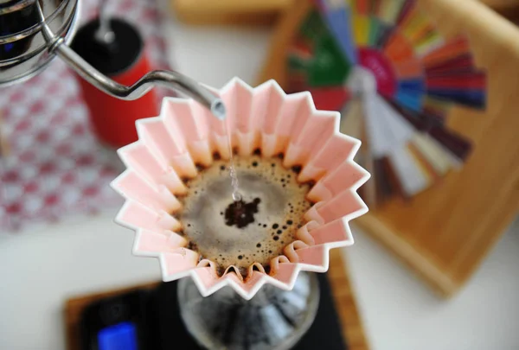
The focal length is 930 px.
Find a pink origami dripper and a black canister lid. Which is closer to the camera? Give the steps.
Pink origami dripper: pixel (248, 134), depth ≈ 53.8 cm
Black canister lid: pixel (112, 50), depth ≈ 68.1 cm
Compare the depths: 53.8 < 68.1
Answer: pink origami dripper
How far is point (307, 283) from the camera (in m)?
0.594
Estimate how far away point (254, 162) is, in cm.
55.4
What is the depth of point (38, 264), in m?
0.758
